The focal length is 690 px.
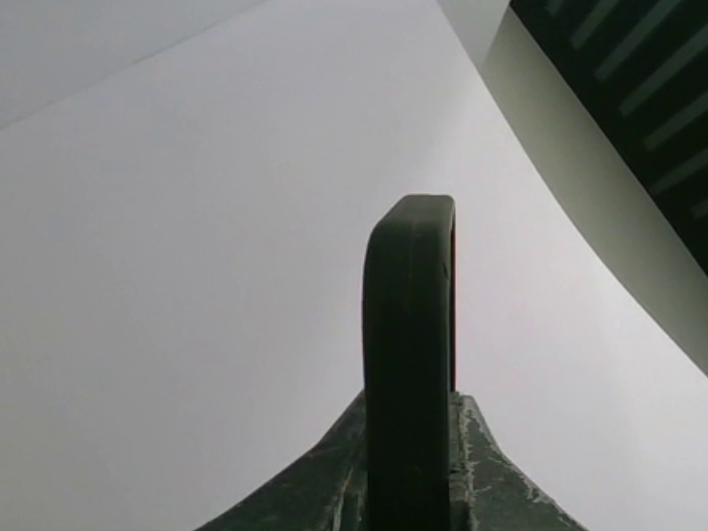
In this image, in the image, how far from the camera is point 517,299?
87.4 cm

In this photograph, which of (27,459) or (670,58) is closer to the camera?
(27,459)

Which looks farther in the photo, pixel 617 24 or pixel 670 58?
pixel 617 24

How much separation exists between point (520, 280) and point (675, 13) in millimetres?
1777

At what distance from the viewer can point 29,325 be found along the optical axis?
808 mm

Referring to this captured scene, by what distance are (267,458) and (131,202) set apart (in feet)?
1.121

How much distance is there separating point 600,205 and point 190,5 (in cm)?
197.5

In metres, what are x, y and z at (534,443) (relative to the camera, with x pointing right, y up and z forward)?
(0.224, -0.220, 0.818)

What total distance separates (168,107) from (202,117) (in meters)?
0.041

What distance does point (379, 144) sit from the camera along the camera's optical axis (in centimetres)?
91.7

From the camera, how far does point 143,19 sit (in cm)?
83.0

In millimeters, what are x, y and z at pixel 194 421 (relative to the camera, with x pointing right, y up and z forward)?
(-175, -175, 793)

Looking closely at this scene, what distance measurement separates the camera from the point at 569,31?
2629 mm

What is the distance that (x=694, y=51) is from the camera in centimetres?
217.0

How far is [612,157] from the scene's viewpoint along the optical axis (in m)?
2.560

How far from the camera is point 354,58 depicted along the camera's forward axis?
37.37 inches

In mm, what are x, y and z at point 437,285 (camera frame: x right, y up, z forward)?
(12, -3, 97)

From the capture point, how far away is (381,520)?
0.093 meters

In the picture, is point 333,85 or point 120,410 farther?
point 333,85

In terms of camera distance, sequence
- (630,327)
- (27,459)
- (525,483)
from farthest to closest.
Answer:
(630,327), (27,459), (525,483)

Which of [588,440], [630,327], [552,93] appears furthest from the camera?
[552,93]

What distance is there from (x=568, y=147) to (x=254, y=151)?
191.8cm

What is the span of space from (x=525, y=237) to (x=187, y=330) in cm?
44.0
